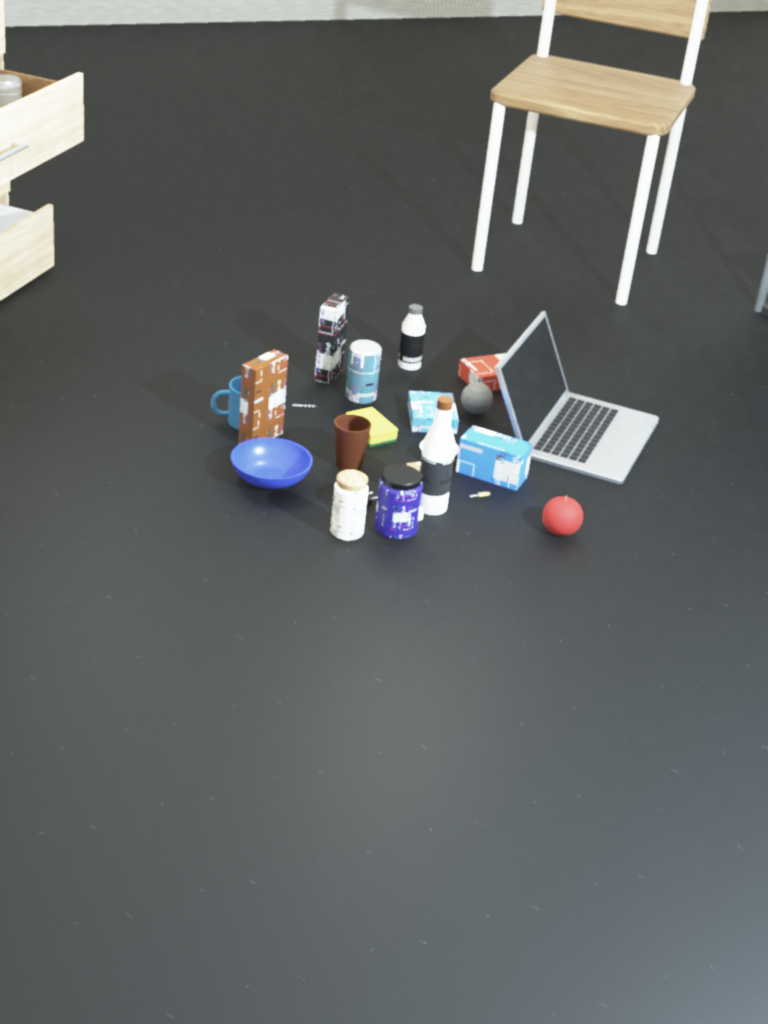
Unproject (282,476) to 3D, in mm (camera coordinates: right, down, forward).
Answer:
(-195, -68, 2908)

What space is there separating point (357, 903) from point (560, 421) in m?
1.436

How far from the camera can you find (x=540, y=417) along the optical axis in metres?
3.154

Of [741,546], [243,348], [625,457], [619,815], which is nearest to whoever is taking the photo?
[619,815]

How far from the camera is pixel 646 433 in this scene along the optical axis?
10.442 feet

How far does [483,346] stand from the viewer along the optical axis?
3.491 m

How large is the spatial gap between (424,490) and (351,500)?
0.628 feet

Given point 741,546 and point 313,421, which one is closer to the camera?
point 741,546

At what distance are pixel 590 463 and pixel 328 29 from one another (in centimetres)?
320.8

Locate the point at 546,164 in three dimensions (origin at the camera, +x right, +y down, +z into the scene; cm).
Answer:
(49.6, -106.2, 461.9)

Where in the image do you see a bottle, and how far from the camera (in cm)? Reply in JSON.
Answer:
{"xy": [438, 459], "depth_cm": 278.7}

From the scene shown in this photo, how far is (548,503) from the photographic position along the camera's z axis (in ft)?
9.245

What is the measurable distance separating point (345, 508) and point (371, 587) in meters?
0.163

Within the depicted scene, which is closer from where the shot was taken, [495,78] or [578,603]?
[578,603]

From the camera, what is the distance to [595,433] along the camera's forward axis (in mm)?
3159

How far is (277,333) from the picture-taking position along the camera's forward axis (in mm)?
3444

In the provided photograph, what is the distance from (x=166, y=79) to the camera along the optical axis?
16.309ft

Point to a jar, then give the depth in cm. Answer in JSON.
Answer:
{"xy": [349, 505], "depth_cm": 270.0}

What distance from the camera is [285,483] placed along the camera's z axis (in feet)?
9.292
